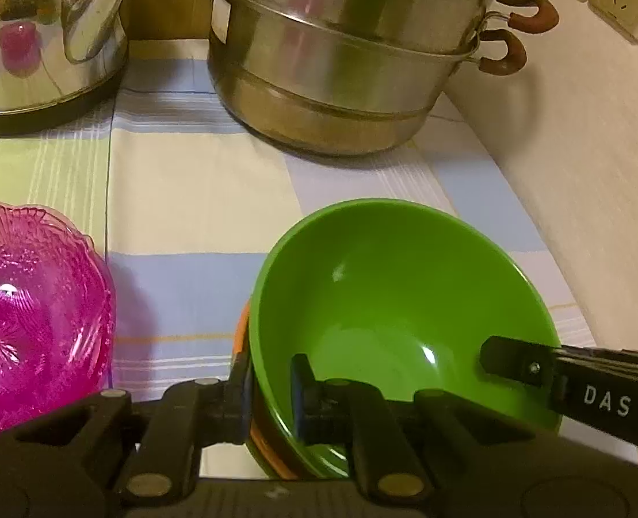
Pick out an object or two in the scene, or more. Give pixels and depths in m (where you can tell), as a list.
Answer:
- stacked steamer pot [345, 27]: 0.309 m
- steel kettle [29, 15]: 0.265 m
- green bowl [397, 297]: 0.230 m
- orange bowl [243, 332]

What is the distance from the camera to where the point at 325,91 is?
35.5 centimetres

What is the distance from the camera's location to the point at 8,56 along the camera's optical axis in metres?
0.28

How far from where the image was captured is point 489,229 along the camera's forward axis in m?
0.45

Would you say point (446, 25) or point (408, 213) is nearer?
point (408, 213)

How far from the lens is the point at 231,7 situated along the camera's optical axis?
0.33m

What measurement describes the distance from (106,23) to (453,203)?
1.274 feet

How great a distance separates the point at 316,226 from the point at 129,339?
168mm

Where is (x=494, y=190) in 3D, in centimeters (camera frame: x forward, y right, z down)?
(49.7, 21.9, -8.4)

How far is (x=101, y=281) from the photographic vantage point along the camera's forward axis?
24.3 centimetres

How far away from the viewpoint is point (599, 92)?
37.7cm

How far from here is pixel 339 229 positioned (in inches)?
8.00

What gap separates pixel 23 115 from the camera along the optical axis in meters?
0.33

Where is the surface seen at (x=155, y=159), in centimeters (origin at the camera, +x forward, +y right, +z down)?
(37.2, -15.2, -9.4)

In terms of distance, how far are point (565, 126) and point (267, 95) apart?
0.35 m

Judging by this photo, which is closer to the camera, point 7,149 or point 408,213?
point 408,213

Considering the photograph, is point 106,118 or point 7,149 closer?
point 7,149

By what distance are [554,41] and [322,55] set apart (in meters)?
0.32
